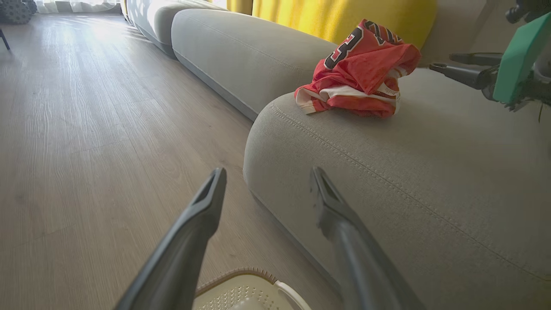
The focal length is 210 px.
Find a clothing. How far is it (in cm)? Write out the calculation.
Pixel: (361, 77)
Edge pixels: (330, 54), (397, 110)
Size in the image = sqrt((397 - 330)^2 + (110 - 54)^2) = 87 px
Physical size ≈ 15.5 cm
Distance from the camera = focal length * physical size / size in the image = 210 * 15.5 / 87 = 37.4 cm
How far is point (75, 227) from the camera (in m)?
0.500
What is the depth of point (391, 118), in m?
0.390
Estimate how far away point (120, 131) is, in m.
0.818
